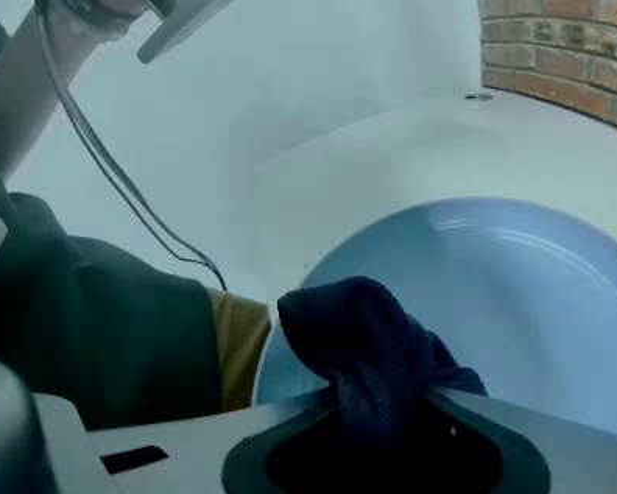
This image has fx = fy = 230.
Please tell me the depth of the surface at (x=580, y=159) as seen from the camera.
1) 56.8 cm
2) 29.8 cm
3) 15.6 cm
3

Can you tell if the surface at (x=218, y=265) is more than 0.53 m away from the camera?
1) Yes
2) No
1

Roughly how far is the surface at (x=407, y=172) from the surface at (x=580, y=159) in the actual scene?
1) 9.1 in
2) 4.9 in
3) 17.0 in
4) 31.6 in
1

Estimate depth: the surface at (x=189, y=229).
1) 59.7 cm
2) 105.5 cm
1

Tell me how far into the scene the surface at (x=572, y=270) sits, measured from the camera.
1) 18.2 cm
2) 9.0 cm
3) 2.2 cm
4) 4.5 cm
2

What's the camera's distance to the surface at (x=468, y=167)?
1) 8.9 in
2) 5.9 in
1

